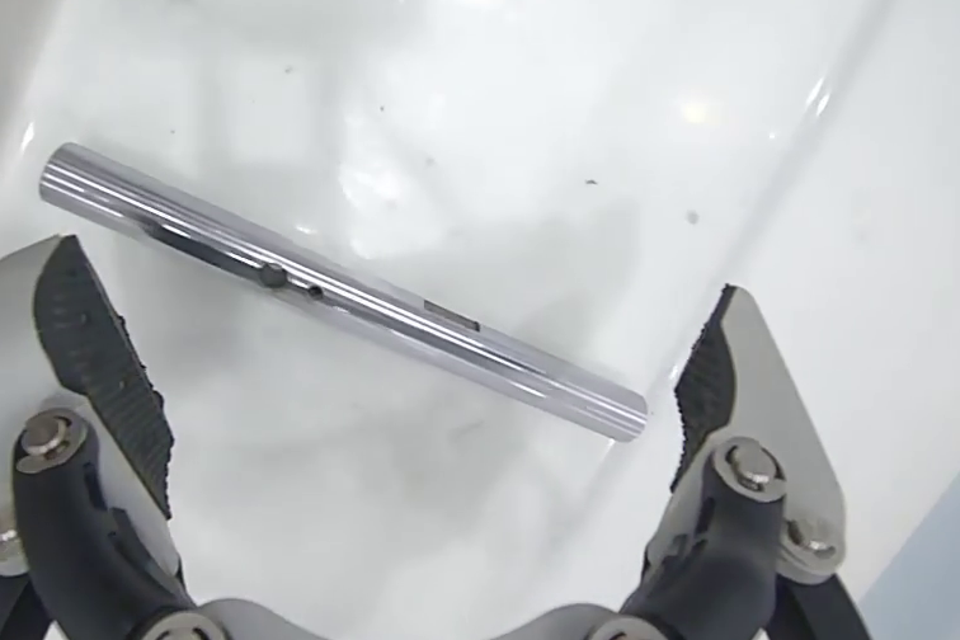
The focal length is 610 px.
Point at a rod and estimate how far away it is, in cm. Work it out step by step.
Position in the image: (339, 304)
Opposite edges: (44, 165), (647, 422)
Size in the image = sqrt((647 - 44)^2 + (422 - 165)^2) = 655 px
Actual size ≈ 16.8 cm
Depth = focal length * actual size / size in the image = 610 * 16.8 / 655 = 15.6 cm
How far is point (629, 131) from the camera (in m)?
0.151
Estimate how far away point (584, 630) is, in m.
0.062
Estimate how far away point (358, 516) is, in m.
0.164
